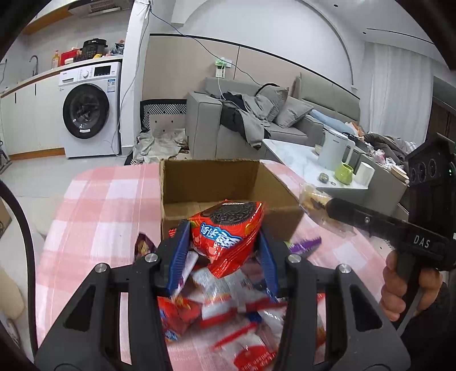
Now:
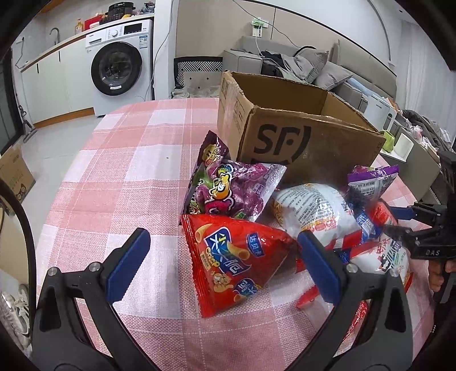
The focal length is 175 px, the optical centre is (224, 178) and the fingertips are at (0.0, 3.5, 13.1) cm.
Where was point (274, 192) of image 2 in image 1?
[191, 272]
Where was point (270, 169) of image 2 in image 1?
[187, 256]
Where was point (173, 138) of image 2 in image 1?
[125, 215]
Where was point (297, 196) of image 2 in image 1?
[205, 277]
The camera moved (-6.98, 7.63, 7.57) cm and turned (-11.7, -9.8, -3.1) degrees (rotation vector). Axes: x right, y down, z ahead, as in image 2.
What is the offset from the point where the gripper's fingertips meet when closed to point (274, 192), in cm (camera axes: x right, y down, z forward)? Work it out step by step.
In image 1: (191, 272)
Lens distortion: too large to triangulate
Depth by eye: about 19.9 cm
Right of the camera = (x - centre x) * depth / focal length = (274 - 224) * 19.9 / 175 = 5.7 cm
Down from the camera = (y - centre y) * depth / focal length = (192 - 178) * 19.9 / 175 = 1.6 cm
From the fingertips = (right, down, depth) - fingertips = (5.7, 1.6, 19.9) - (0.0, 3.5, 13.1) = (5.7, -1.9, 6.8) cm
Between the fingers? no
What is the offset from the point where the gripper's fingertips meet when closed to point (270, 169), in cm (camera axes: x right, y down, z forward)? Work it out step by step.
In image 1: (187, 256)
Lens distortion: too large to triangulate
Depth by eye: about 18.5 cm
Right of the camera = (x - centre x) * depth / focal length = (270 - 224) * 18.5 / 175 = 4.9 cm
Down from the camera = (y - centre y) * depth / focal length = (169 - 178) * 18.5 / 175 = -1.0 cm
From the fingertips = (right, down, depth) - fingertips = (4.9, -1.0, 18.5) - (0.0, 3.5, 13.1) = (4.9, -4.5, 5.4) cm
Between the fingers? no
